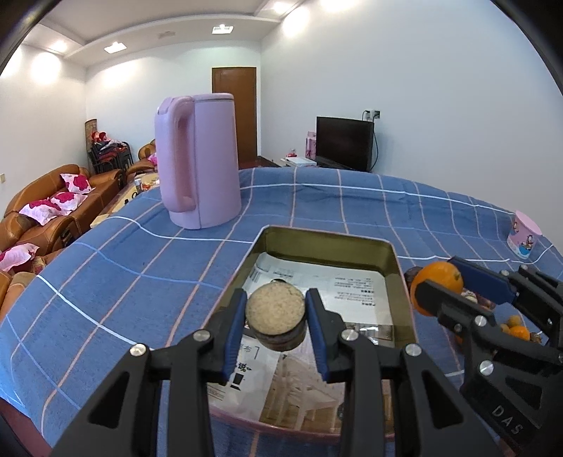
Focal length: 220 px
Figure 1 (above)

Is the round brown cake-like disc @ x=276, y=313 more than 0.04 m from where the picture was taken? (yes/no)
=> yes
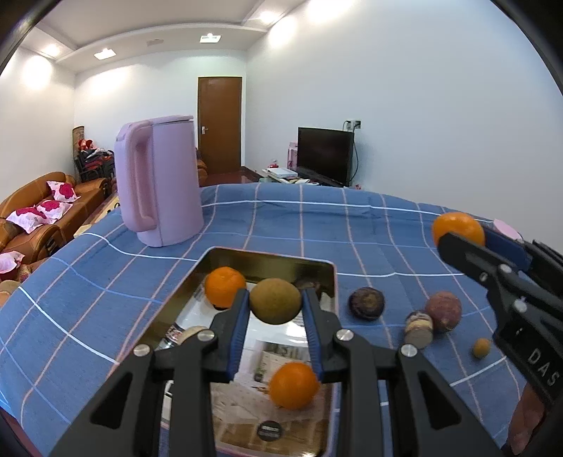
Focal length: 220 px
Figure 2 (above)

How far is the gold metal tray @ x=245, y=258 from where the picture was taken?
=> 0.252 m
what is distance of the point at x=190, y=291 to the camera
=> 0.216 m
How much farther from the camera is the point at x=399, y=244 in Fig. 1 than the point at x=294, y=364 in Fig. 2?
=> 0.156 m
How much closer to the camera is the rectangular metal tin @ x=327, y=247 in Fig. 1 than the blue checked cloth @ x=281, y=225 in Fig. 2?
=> 0.153 m
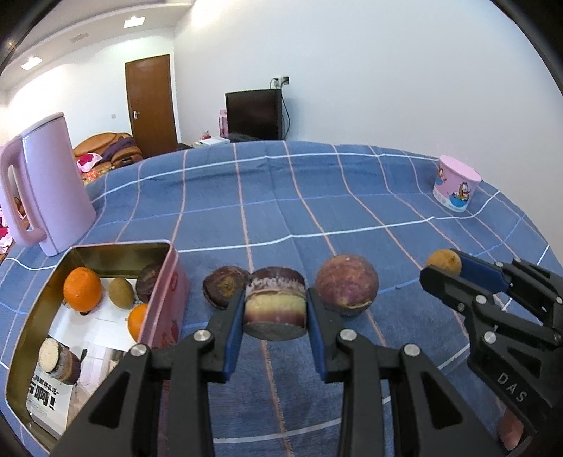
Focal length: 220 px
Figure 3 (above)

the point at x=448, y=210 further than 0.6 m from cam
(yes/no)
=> no
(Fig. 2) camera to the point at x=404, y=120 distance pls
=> 1.086 m
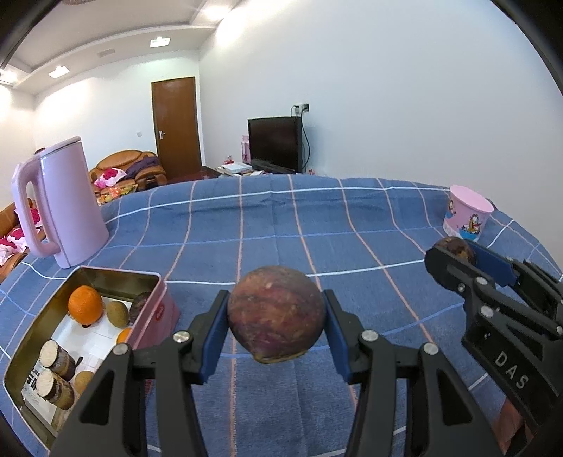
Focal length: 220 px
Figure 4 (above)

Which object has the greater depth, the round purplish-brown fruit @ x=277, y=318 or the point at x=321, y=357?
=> the point at x=321, y=357
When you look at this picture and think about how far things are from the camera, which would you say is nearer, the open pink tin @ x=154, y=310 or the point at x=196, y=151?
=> the open pink tin @ x=154, y=310
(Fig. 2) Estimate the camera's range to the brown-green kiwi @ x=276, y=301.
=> 0.107 m
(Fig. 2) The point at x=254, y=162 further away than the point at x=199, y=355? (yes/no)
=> yes
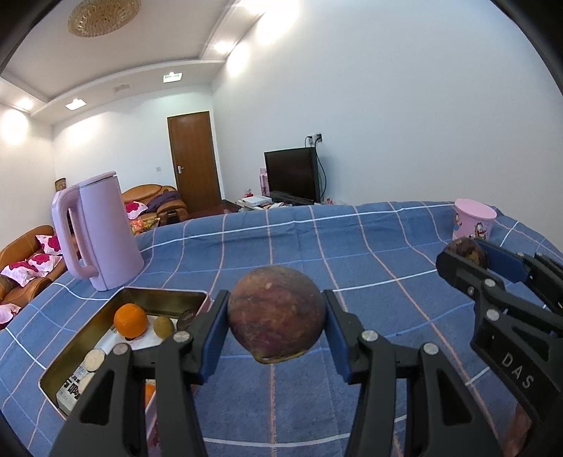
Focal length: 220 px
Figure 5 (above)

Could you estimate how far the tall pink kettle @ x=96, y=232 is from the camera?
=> 0.290 m
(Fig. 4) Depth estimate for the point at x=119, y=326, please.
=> 0.164 m
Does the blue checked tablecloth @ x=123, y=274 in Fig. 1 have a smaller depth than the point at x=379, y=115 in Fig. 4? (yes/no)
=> yes
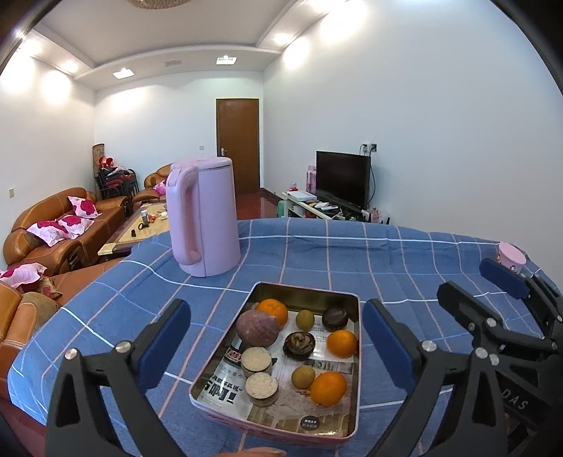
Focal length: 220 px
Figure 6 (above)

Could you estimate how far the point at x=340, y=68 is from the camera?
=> 1.604 m
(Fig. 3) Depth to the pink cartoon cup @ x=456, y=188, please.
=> 0.288 m
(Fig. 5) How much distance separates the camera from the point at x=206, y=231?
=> 0.421 m
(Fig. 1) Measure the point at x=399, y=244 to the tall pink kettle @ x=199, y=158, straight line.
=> 0.331 m
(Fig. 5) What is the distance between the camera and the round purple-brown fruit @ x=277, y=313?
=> 0.085 m
